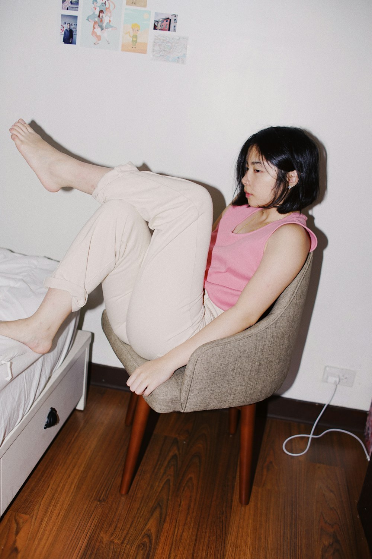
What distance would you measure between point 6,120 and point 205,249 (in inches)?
38.6

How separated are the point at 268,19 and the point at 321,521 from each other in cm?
162

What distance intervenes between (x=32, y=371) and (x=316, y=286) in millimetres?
1074

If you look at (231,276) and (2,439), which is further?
(231,276)

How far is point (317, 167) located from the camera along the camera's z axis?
1424 millimetres

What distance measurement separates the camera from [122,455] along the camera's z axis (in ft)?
5.37

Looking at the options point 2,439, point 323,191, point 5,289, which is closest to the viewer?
point 2,439

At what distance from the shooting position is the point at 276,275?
1302 millimetres

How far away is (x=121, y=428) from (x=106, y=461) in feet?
0.62

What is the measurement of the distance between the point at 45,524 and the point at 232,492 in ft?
1.93

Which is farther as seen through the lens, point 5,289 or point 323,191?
point 323,191

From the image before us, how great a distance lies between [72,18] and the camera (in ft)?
5.36

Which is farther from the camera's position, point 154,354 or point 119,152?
point 119,152

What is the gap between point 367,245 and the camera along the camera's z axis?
174 centimetres

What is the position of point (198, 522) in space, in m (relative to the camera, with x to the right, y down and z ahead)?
(0.04, 0.73, 1.42)

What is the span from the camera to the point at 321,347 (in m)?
1.89

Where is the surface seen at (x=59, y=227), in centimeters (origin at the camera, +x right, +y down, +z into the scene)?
(-50, -20, 188)

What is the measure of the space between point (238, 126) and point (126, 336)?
83cm

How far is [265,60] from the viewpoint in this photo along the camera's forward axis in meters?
1.59

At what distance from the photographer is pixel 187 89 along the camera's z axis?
165 centimetres

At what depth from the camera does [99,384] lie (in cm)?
204

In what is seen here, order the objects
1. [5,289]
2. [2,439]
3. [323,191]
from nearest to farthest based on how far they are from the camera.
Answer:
[2,439] → [5,289] → [323,191]

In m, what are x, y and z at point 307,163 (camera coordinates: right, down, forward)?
(0.36, -0.34, 1.40)
